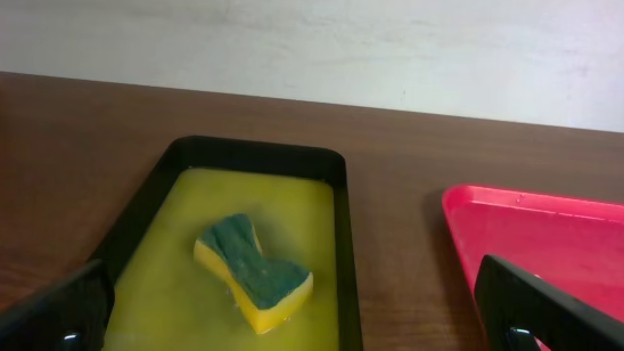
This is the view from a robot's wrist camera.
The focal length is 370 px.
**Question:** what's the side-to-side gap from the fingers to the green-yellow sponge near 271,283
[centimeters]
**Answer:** Left 1.8 cm.

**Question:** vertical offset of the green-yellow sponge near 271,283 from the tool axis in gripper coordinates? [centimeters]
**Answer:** Down 13.1 cm.

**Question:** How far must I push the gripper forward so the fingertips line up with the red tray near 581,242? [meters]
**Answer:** Roughly 0.219 m.

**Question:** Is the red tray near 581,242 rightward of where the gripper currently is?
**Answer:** Yes.

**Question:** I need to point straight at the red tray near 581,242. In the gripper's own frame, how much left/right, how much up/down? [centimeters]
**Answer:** Right 28.6 cm, then down 17.6 cm.

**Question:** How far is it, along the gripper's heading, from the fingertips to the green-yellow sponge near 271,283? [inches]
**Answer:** Roughly 4.8 in.

